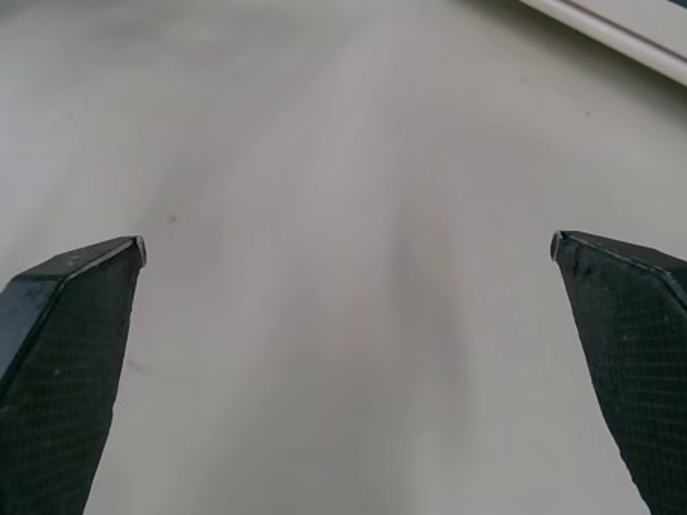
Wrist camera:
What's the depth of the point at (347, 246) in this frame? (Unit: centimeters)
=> Close to 20.9cm.
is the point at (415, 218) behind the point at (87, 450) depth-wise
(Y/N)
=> Y
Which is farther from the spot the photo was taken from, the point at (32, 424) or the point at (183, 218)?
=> It would be the point at (183, 218).
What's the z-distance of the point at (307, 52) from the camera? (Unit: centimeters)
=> 28.4cm or so.
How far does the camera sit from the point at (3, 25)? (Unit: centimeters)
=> Its depth is about 28.0cm.
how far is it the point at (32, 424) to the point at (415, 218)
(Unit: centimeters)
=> Estimated: 17.0cm.
